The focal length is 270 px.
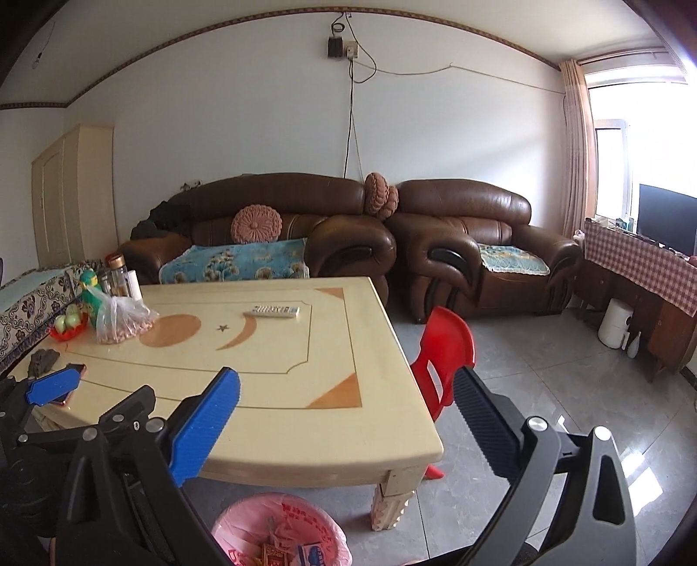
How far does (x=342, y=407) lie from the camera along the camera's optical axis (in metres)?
0.44

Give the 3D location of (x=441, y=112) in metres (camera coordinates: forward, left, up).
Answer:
(1.849, -0.842, 1.598)

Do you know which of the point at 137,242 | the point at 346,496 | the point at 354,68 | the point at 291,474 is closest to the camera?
the point at 291,474

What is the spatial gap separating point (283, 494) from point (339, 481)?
6.43 inches

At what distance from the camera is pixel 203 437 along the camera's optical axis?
8.4 cm

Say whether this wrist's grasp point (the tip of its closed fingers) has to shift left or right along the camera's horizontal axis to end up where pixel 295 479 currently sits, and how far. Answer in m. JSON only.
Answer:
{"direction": "left", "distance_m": 0.077}

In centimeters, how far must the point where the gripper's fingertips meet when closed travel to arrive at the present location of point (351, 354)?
47.0

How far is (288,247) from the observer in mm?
1572

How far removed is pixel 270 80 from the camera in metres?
1.69

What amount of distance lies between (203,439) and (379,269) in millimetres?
1367

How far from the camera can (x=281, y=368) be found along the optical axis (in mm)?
536

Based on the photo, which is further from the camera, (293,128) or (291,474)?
(293,128)

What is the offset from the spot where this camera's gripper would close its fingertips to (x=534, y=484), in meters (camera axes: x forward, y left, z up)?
(-0.082, -0.053, -0.018)

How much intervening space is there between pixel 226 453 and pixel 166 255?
63.21 inches

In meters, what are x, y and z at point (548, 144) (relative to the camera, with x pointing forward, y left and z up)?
(1.901, -2.167, 1.597)

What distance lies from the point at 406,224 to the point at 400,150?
823 mm

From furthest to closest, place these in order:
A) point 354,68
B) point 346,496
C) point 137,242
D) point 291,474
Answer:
point 354,68
point 137,242
point 346,496
point 291,474

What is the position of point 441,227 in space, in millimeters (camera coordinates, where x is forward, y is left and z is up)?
(1439, -555, 381)

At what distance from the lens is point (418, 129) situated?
6.275 ft

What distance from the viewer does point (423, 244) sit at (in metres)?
1.41

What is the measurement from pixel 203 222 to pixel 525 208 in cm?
275.6

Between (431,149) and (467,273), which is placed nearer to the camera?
(467,273)

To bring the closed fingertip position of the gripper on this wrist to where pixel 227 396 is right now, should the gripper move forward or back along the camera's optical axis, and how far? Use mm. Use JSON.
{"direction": "back", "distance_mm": 19}

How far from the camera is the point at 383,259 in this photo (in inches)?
55.14

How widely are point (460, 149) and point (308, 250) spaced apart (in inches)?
66.43

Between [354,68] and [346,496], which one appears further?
[354,68]

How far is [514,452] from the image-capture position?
0.219ft
